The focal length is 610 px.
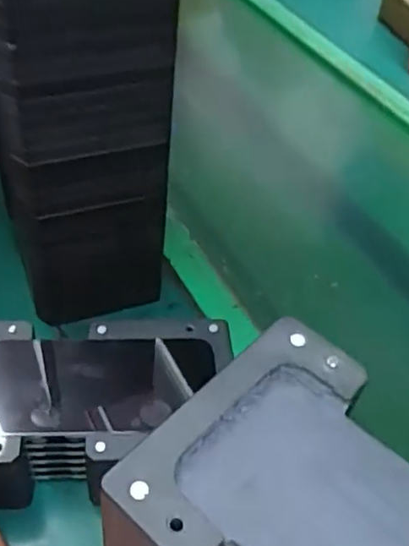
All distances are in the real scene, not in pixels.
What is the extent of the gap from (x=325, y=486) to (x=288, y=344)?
6.0 cm

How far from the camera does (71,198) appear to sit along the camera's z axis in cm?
43.7

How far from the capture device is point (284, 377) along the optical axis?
9.93 inches

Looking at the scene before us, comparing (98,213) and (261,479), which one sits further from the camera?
(98,213)

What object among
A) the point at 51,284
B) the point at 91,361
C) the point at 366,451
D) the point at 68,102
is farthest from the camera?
the point at 51,284

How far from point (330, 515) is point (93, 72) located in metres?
0.285

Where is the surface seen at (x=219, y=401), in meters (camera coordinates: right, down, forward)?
(0.006, 0.050, 0.236)

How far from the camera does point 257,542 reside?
0.676 feet

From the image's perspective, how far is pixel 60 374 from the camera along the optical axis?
414 millimetres

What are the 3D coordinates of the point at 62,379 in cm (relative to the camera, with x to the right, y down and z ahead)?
(-9.8, 7.3, 41.2)

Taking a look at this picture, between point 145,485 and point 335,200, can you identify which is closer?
point 145,485

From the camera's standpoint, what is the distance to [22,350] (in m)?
0.428

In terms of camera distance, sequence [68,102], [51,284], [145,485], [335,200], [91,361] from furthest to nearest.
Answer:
[335,200] → [51,284] → [91,361] → [68,102] → [145,485]

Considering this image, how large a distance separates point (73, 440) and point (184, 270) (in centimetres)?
24.8

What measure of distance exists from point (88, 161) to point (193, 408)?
0.240 m

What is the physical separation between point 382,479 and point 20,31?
11.46 inches

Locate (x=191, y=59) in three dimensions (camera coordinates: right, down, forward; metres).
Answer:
(-0.022, -0.335, 0.975)

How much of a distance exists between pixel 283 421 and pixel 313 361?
29 millimetres

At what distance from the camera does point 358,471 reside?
0.229 metres

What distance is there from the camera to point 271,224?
726 millimetres

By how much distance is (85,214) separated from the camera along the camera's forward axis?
456 millimetres

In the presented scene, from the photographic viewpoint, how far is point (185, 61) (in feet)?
3.189

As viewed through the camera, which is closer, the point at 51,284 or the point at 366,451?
the point at 366,451
